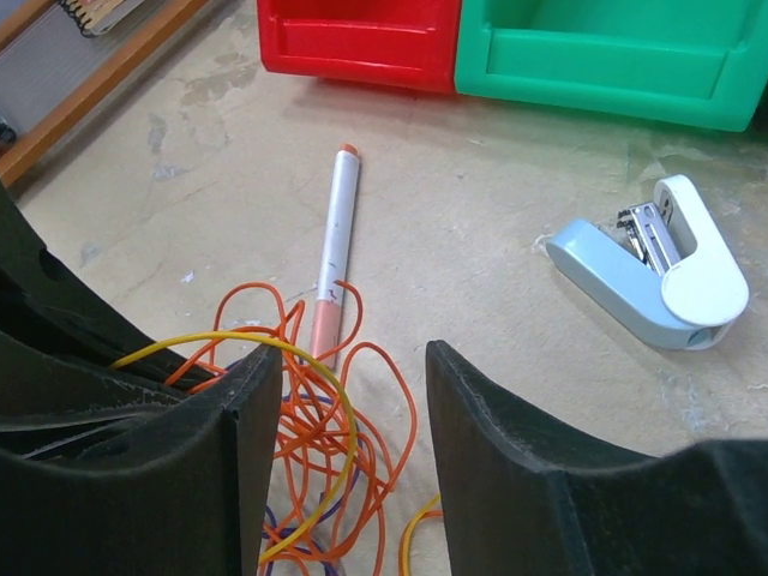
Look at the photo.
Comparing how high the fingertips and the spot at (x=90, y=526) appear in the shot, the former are higher.
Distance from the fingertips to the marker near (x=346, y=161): 153 millimetres.
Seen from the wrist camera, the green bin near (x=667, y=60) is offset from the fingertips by 122 millimetres right.
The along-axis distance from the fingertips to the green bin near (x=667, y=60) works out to 114 millimetres.
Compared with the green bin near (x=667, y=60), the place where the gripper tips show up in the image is lower.
